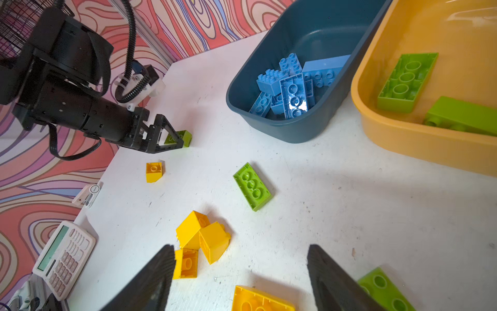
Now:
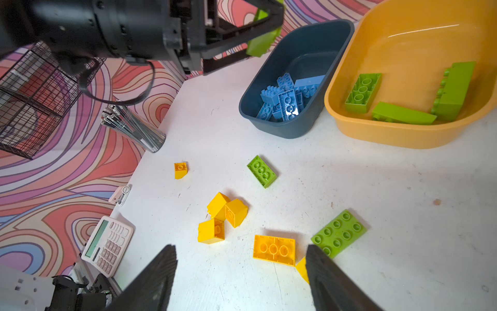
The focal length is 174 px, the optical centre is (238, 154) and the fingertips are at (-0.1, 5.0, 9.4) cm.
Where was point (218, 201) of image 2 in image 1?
[191, 224]
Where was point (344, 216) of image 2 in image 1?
[377, 282]
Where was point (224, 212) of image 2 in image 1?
[197, 241]
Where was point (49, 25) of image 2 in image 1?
out of view
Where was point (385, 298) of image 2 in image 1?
out of view
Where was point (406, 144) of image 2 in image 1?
[483, 169]
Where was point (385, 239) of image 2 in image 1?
out of view
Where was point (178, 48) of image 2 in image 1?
out of view
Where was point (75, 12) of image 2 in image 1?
out of view
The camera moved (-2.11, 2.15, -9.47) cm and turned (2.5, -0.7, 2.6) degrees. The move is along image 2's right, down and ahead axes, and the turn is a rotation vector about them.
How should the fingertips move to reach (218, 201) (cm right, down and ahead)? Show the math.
In image 1: (191, 224)
Lens distortion: small
Corrected for the turn = (191, 224) rotated by (-2.5, 0.7, -2.6) degrees = (196, 235)
Shift in y = 235 - 201 = 34 px
Pixels from centre = 235 - 154 = 81 px
Depth = (focal length * move down - pixels from centre * move ahead) / shift = (174 * 2.15 - 81 * (-9.47)) / 34 = (374.1 - (-767.07)) / 34 = 1141.17 / 34 = 33.6 cm
Right of the camera ~ -3.8 cm
Down from the camera ~ 8.4 cm
Offset = (right, down, depth) - fingertips = (-3.8, 8.4, 33.6) - (-0.1, 5.0, 9.4) = (-3.7, 3.4, 24.2) cm
Between the fingers? no
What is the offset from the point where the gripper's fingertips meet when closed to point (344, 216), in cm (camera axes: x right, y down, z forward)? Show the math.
In image 1: (377, 282)
Lens distortion: small
Corrected for the turn = (377, 282) rotated by (-2.5, 0.7, -2.6) degrees = (391, 289)
Shift in y = 289 - 216 = 73 px
Pixels from centre = 289 - 154 = 135 px
Depth = (focal length * move down - pixels from centre * move ahead) / shift = (174 * 2.15 - 135 * (-9.47)) / 73 = (374.1 - (-1278.45)) / 73 = 1652.55 / 73 = 22.6 cm
Right of the camera ~ 13.9 cm
Down from the camera ~ 7.5 cm
Offset = (right, down, depth) - fingertips = (13.9, 7.5, 22.6) - (-0.1, 5.0, 9.4) = (14.0, 2.5, 13.2) cm
Between the fingers? no
